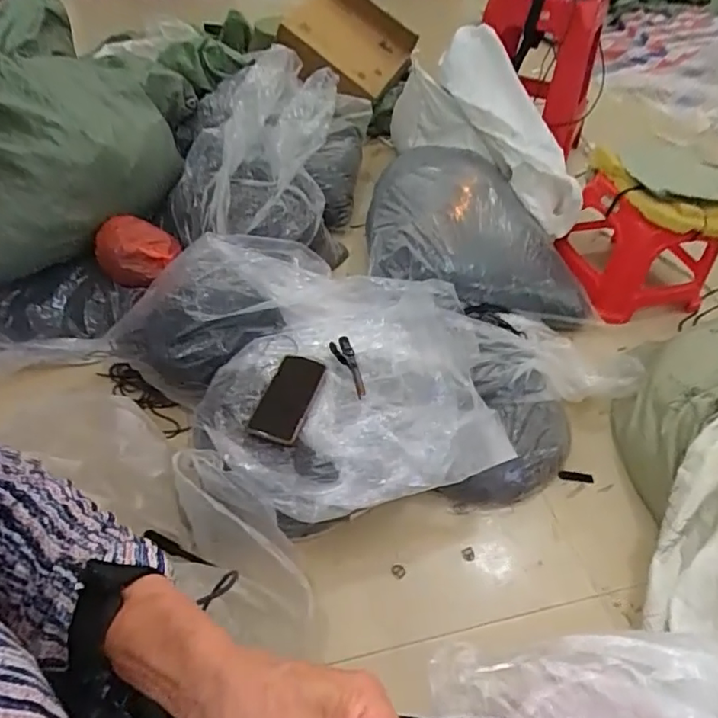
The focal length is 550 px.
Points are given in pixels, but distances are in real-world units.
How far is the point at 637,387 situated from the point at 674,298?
33.7cm

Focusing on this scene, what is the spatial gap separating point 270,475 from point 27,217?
81.0cm

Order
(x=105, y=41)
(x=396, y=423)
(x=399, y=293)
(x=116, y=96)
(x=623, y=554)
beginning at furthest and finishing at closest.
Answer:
(x=105, y=41), (x=116, y=96), (x=399, y=293), (x=623, y=554), (x=396, y=423)

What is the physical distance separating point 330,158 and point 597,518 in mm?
1091

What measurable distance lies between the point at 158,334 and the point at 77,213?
367 mm

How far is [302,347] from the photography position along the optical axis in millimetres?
943

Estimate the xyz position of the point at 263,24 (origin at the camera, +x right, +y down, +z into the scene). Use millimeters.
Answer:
(-324, -1130, 1868)

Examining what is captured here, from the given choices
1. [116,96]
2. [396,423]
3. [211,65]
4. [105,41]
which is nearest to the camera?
[396,423]

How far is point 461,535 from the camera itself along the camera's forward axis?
92.4cm

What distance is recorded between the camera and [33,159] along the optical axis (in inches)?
42.04

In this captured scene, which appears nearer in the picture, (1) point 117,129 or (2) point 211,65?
(1) point 117,129

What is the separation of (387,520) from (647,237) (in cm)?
89.0

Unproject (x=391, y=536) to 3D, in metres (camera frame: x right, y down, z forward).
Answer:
(0.053, 0.293, 0.909)

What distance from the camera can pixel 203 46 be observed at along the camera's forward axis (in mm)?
1588

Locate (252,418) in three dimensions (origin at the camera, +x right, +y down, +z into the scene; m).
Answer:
(-0.163, 0.092, 0.840)

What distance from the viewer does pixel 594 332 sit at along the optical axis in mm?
1318

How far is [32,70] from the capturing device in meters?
1.205

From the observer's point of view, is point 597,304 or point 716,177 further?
point 597,304

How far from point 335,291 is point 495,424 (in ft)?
1.349

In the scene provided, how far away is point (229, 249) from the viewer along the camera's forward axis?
1.090 m

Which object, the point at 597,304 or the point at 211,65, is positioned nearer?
the point at 597,304

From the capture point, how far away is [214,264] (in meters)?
1.045

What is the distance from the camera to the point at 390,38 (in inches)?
73.72
